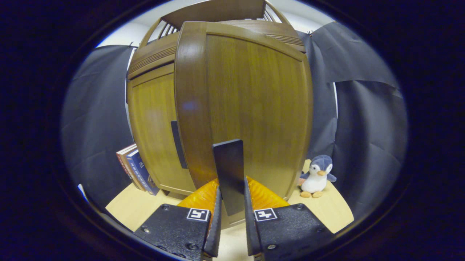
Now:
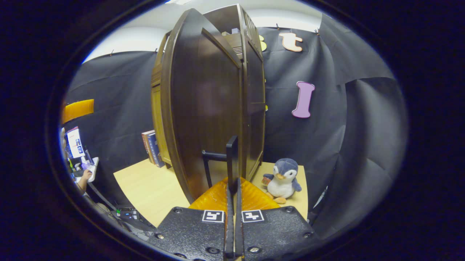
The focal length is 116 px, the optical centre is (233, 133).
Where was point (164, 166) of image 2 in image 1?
[159, 193]
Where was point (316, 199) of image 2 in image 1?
hidden
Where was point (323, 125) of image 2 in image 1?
[317, 119]
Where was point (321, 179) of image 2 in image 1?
hidden
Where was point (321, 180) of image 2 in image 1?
hidden
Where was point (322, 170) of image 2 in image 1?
hidden
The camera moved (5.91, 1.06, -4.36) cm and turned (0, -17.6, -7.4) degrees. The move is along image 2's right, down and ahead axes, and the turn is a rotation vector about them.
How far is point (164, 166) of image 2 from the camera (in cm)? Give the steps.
Same point in image 1: (159, 193)
Lens distortion: too large to triangulate
Depth ~ 18.7 cm
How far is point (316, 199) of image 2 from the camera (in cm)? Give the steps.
Same point in image 1: hidden, so can't triangulate
Depth ~ 19.1 cm
